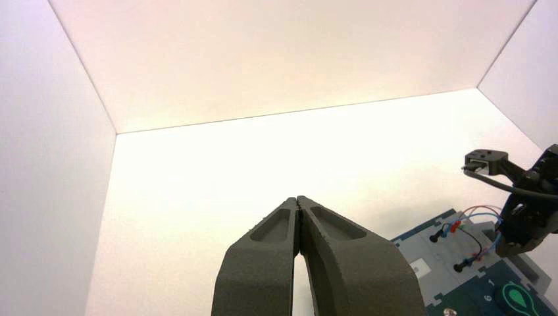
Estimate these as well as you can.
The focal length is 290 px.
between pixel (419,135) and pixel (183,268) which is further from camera Pixel (419,135).
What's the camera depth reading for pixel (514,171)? 40.8 cm or so.
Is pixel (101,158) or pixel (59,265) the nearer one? I'd say pixel (59,265).
